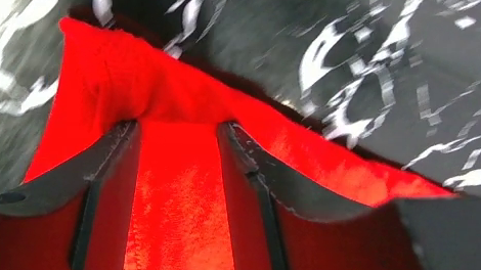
From the wrist camera view, how far is the red cloth at pixel (116, 78) from the fingertips? approximately 0.030 meters
